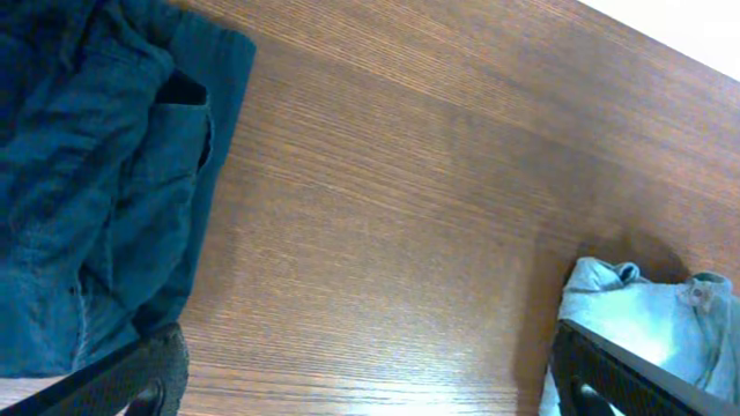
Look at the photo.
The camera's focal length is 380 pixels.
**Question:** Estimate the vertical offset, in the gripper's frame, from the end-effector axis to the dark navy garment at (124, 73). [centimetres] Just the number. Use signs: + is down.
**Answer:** -5.2

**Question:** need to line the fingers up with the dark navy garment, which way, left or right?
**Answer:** left

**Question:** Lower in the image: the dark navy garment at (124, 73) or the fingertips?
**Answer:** the fingertips

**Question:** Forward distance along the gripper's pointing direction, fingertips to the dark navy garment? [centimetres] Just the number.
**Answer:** 11.9

